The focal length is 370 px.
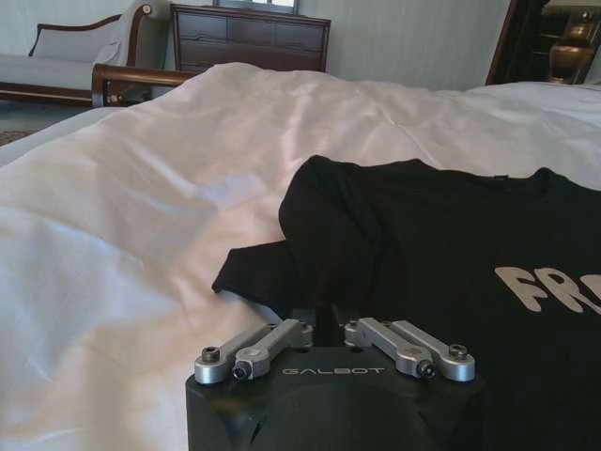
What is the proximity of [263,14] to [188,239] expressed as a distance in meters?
2.860

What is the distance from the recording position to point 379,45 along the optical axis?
3.246 m

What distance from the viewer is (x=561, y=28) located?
2.993 m

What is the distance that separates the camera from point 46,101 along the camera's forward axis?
9.003 ft

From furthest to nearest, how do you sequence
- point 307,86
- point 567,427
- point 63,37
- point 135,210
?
1. point 63,37
2. point 307,86
3. point 135,210
4. point 567,427

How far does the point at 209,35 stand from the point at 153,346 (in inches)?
117.48

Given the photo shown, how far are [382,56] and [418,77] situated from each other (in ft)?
1.275

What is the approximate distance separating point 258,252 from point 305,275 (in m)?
0.042

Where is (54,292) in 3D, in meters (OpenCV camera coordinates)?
(-0.140, 0.035, 0.208)

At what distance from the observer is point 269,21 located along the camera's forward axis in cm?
268.9

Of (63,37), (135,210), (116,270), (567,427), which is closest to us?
(567,427)

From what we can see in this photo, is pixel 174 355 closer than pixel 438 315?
Yes

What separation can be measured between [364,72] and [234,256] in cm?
345.3

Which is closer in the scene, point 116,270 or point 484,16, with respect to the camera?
point 116,270

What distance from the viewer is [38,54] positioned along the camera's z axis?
2990 mm

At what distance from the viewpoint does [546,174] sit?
1.532 feet

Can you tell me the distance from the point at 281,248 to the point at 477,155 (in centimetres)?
44.4

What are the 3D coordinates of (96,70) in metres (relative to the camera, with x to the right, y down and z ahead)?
(-0.821, -0.637, 1.463)

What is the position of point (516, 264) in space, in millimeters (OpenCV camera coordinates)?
(177, 28, 304)

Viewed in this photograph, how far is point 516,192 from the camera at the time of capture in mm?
425

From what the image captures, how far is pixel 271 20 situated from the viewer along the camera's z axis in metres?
2.687

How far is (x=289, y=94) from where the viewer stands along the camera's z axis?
1.002 metres

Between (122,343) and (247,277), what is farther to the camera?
(247,277)
